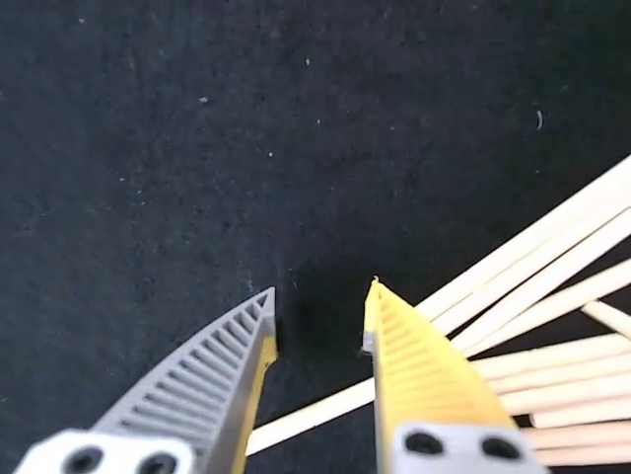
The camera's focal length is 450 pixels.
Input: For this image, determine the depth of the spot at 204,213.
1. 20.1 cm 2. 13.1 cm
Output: 2.
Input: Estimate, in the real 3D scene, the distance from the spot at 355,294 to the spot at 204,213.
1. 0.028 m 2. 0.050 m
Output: 2.
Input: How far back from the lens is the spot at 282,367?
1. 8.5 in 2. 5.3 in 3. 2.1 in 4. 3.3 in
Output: 2.
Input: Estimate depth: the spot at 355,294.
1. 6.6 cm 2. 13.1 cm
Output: 2.
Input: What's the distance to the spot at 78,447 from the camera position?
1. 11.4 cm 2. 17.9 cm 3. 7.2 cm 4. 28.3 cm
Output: 3.
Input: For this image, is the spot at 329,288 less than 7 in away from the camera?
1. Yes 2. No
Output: 1.
